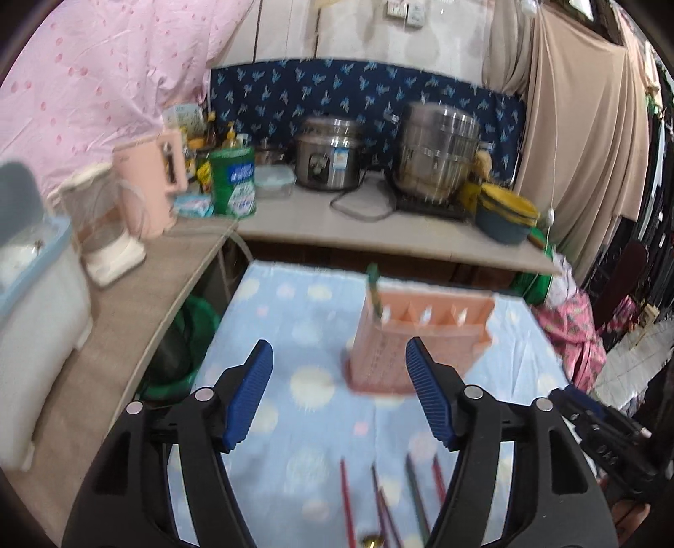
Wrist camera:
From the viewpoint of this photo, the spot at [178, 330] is 566 millimetres away.
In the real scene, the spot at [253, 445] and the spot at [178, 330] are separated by 445 millimetres, point to point.
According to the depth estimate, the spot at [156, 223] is 501 millimetres from the camera.
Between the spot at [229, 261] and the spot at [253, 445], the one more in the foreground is the spot at [253, 445].
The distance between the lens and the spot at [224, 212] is 630 millimetres.
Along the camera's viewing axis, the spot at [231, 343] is 367 millimetres out.
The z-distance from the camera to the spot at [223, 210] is 628 millimetres.
